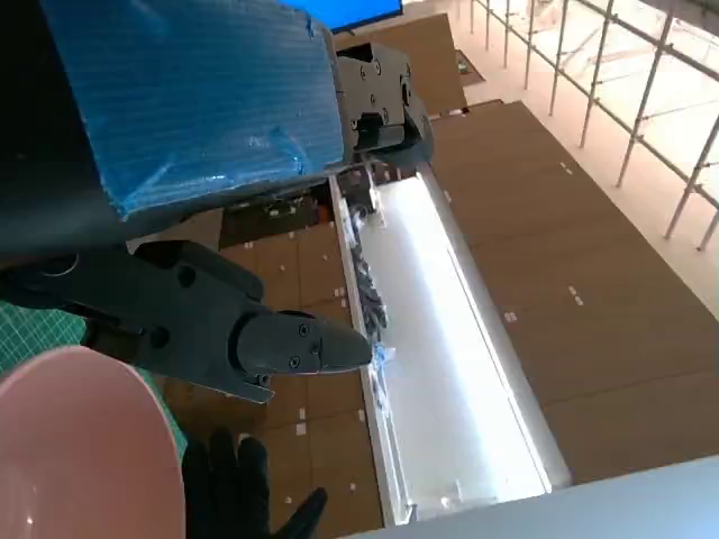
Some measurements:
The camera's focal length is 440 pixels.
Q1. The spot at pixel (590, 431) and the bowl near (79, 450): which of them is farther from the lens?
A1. the spot at pixel (590, 431)

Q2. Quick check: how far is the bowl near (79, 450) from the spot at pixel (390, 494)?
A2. 5.5 feet

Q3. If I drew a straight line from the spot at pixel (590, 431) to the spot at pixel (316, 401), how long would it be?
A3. 3.8 feet

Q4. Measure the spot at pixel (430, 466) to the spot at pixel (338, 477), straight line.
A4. 1.5 feet

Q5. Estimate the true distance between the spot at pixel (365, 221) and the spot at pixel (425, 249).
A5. 1.8 feet

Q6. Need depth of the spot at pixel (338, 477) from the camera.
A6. 5.9 feet

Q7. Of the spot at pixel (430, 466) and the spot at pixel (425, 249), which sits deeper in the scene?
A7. the spot at pixel (425, 249)

